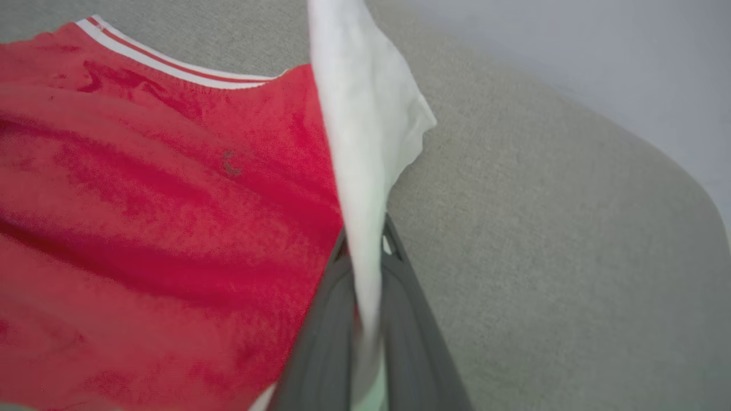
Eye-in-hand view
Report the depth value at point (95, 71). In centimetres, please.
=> 17.0 cm
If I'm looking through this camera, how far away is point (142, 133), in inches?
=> 6.3 in
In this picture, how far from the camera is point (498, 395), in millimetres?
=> 161 mm
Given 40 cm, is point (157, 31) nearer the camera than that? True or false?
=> True
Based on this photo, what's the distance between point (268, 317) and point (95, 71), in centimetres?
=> 19.2 cm
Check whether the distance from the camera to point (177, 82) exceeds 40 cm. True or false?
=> False
